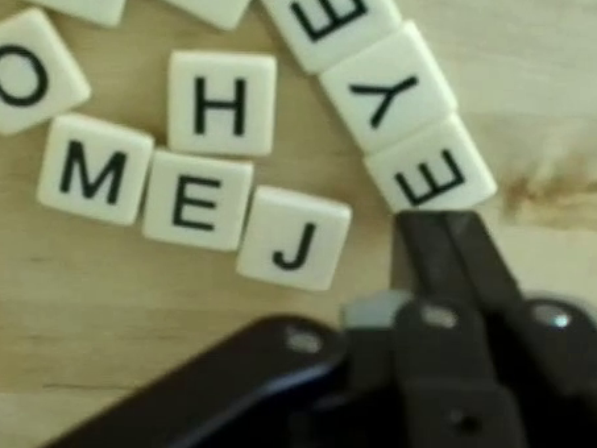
In the comparison between the spot at (x=506, y=212) and the spot at (x=402, y=254), the closer to the camera is the spot at (x=402, y=254).
The picture puts the spot at (x=216, y=86) at a depth of 16.8 cm.
The depth at the spot at (x=175, y=90) is 16.8 cm.
In the real scene, the spot at (x=566, y=166) and the spot at (x=506, y=212) are separated by 1.4 cm, point to point.
The distance separating the spot at (x=402, y=254) and the spot at (x=593, y=54) is roughly 5.1 cm.
Straight-line distance, the spot at (x=216, y=86) to the spot at (x=12, y=202): 4.8 cm.
The distance from the camera to the spot at (x=566, y=166) is 18.2 cm.
